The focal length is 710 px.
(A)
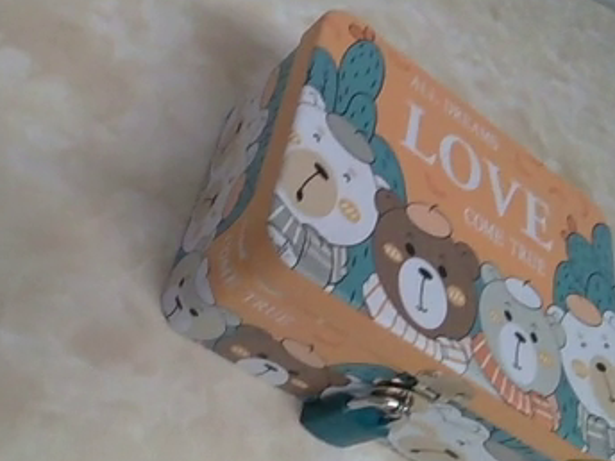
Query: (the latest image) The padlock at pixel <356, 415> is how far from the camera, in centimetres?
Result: ~27.1 cm
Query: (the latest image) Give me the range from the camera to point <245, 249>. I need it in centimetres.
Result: ~22.1 cm
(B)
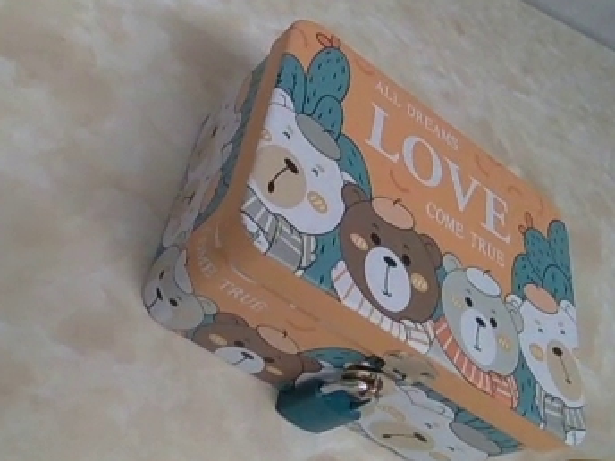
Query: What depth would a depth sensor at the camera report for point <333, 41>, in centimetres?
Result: ~31.0 cm
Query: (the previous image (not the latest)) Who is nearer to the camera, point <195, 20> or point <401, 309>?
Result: point <401, 309>
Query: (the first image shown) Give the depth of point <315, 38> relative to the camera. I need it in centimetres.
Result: ~27.4 cm
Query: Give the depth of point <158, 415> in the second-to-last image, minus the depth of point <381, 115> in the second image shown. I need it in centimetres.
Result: -6.4 cm
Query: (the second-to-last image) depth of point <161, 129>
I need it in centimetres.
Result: ~30.0 cm
